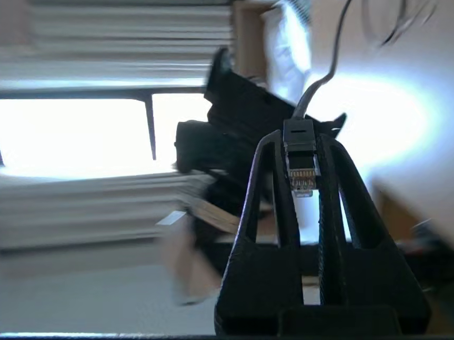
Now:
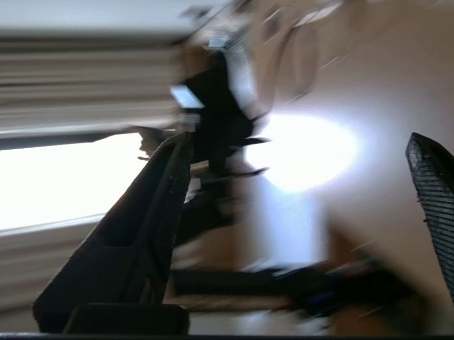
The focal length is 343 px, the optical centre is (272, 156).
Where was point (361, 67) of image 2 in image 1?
[441, 32]
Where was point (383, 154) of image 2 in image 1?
out of view
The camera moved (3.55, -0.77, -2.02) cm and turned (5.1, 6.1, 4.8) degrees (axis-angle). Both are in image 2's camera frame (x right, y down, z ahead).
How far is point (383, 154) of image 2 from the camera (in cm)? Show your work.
Same point in image 1: out of view, so can't triangulate
Estimated depth ≈ 56.0 cm
